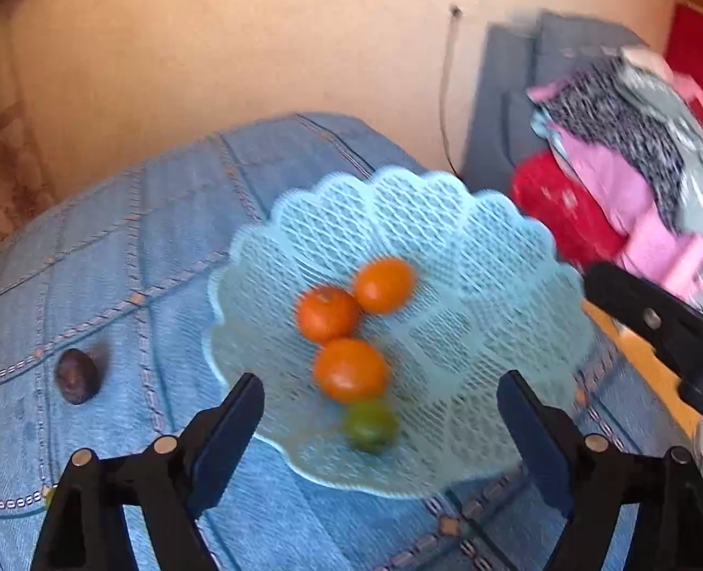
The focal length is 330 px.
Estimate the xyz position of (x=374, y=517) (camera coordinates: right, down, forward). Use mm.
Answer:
(10, 125, 147)

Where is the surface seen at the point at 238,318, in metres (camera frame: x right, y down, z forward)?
(-0.065, 0.019, 0.182)

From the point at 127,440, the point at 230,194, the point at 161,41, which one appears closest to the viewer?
the point at 127,440

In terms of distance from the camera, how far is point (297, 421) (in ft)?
0.490

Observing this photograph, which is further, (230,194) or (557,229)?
(557,229)

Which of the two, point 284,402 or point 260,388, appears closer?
point 260,388

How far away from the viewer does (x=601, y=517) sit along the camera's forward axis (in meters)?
0.039

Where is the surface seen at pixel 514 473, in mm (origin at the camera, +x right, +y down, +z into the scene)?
(91, 109, 151)

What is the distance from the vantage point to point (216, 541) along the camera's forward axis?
135 mm

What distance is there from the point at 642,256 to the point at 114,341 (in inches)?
49.67

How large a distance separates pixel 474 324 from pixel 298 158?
26.8cm

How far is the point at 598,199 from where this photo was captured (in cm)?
94.1

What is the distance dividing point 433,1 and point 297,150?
1058 mm

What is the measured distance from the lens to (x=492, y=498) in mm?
144

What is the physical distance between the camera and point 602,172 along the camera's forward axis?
89.0cm

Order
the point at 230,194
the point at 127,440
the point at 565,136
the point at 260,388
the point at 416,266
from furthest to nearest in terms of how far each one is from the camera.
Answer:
the point at 565,136, the point at 230,194, the point at 416,266, the point at 127,440, the point at 260,388

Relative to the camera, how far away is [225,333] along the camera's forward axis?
16.7 cm

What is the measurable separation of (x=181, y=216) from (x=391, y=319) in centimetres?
23.9

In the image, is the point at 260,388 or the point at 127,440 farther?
the point at 127,440

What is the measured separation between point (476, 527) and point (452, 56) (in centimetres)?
144.7

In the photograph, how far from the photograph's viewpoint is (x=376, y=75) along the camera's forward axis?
1.028 m

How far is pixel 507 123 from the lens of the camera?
3.830 feet

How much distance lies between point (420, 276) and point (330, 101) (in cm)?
102.8
